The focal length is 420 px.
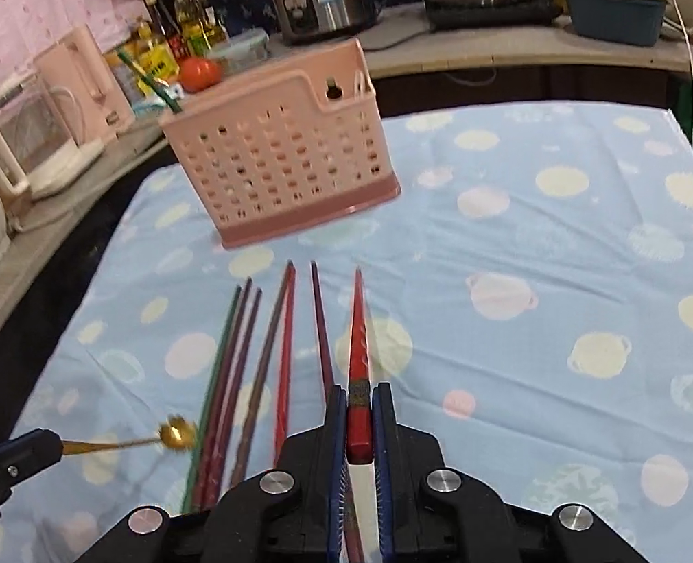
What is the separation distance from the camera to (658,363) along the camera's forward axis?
0.668 ft

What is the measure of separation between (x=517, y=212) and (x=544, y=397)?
173 mm

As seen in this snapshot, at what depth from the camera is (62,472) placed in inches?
10.44

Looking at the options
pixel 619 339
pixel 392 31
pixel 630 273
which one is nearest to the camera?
pixel 619 339

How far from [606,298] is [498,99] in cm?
59.2

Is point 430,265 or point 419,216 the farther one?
point 419,216

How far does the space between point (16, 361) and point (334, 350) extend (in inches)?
29.25

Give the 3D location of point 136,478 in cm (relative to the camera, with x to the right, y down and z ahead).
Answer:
(-14.8, 13.6, 24.8)

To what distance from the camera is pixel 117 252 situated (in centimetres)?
49.3

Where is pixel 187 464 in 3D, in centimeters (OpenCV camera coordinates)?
(-10.6, 12.0, 24.9)

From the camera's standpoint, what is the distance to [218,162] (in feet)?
1.178

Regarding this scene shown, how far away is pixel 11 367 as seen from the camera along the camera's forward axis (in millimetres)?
627

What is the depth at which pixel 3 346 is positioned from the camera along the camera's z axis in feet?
2.028

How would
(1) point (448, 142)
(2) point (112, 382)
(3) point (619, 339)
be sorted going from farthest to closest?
(1) point (448, 142), (2) point (112, 382), (3) point (619, 339)

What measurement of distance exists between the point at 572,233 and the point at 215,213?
12.55 inches

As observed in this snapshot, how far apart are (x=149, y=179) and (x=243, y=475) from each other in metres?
0.542

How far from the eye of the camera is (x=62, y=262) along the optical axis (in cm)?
65.8

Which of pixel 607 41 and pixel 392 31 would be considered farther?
pixel 392 31

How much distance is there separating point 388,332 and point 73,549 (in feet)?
0.932

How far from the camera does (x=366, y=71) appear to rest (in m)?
0.352

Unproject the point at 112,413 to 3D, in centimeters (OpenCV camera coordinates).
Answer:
(-19.2, 10.6, 29.7)

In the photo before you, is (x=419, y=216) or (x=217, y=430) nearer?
(x=217, y=430)

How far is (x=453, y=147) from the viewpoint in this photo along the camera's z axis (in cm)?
43.5
